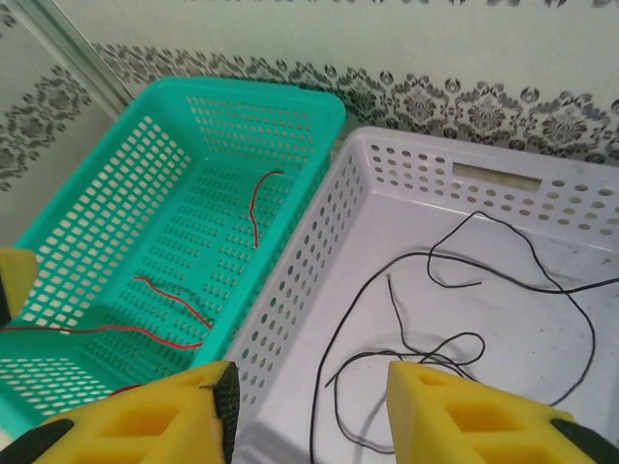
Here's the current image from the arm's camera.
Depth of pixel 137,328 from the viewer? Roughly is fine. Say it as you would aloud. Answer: Four hundred two millimetres
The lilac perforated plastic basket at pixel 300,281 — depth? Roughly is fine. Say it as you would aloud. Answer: Three hundred twenty-eight millimetres
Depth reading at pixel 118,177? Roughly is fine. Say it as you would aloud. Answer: Four hundred twenty-five millimetres
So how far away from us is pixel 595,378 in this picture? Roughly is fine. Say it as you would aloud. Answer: Two hundred seventy millimetres
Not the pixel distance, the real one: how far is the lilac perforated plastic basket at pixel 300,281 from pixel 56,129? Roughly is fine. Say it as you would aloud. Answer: Five hundred two millimetres
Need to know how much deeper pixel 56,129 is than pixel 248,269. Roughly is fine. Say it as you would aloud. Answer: Three hundred four millimetres
